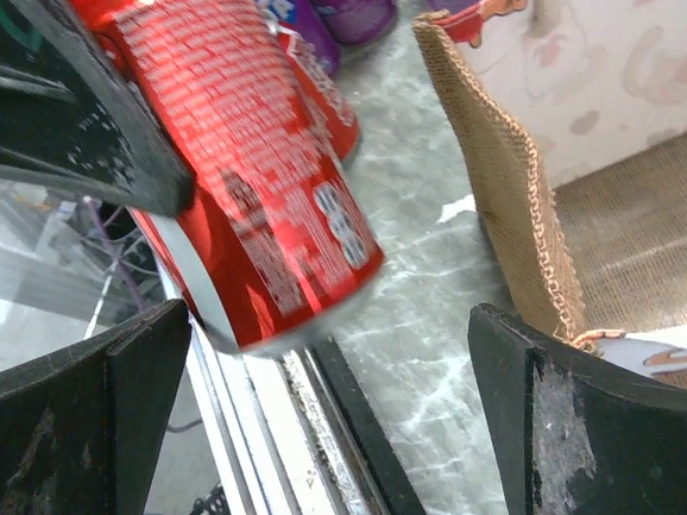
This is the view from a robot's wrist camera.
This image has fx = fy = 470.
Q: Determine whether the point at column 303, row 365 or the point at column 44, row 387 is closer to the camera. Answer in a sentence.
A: Comparing how far the point at column 303, row 365 and the point at column 44, row 387 are from the camera, the nearer is the point at column 44, row 387.
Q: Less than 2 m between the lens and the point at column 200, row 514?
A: Yep.
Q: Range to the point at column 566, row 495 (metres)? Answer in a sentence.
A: The point at column 566, row 495 lies at roughly 0.083 m from the camera.
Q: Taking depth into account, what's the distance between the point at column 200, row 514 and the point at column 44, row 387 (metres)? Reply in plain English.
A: Straight-line distance, the point at column 200, row 514 to the point at column 44, row 387: 1.233 m.
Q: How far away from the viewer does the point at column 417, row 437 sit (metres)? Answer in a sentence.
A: Relative to the camera, the point at column 417, row 437 sits at a depth of 0.269 m.
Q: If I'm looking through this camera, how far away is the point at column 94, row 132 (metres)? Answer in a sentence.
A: The z-distance from the camera to the point at column 94, row 132 is 0.115 m.
